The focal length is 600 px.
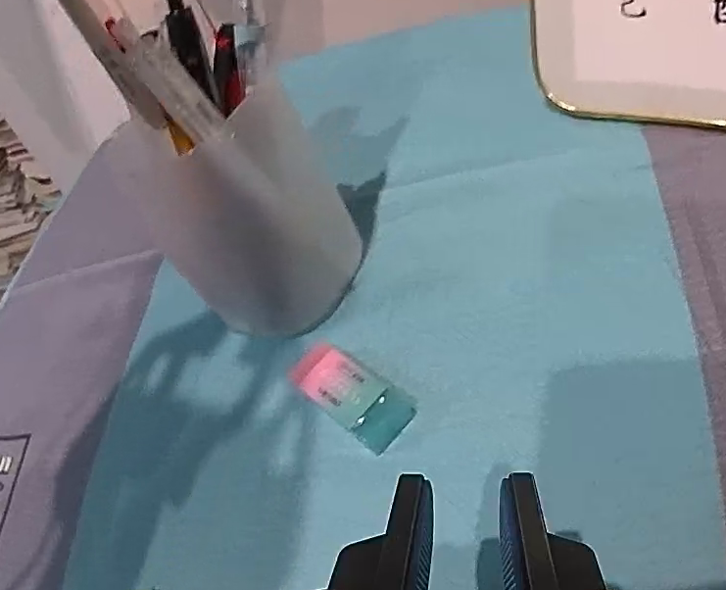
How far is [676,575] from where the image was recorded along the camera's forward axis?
0.437 feet

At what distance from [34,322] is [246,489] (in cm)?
22.6

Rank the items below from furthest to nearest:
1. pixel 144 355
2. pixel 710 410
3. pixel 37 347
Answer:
pixel 37 347, pixel 144 355, pixel 710 410

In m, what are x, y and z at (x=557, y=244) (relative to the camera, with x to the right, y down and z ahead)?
(0.074, -0.020, 0.223)

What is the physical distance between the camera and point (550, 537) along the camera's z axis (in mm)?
88

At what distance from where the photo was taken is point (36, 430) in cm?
28.3

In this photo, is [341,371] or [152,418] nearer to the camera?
[341,371]

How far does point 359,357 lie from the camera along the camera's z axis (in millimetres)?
228

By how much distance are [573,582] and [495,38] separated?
343 mm

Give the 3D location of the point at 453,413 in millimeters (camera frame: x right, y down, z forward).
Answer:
(29, 39, 196)

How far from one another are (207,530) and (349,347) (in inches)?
3.49

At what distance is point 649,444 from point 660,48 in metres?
0.17

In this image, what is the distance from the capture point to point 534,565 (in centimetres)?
8.0

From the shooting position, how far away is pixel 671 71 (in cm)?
22.9

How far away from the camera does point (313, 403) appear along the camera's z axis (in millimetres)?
222

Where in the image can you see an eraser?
(355,397)

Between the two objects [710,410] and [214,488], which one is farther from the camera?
[214,488]

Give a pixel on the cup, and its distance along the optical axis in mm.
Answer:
(260,225), 210 mm

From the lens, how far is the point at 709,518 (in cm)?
13.8
